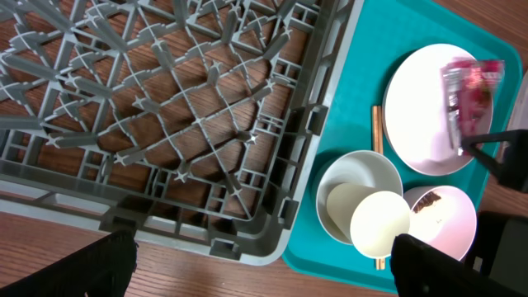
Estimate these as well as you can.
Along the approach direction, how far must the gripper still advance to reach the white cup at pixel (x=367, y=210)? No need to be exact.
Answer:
6 in
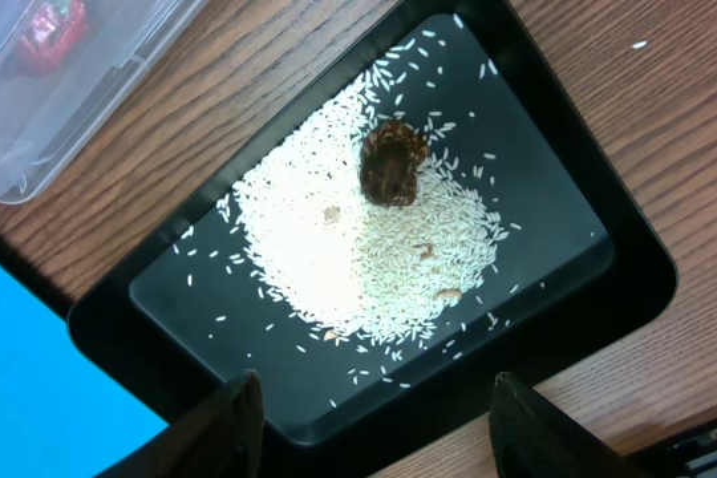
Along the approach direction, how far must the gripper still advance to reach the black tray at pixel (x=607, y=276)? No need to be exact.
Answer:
5 in
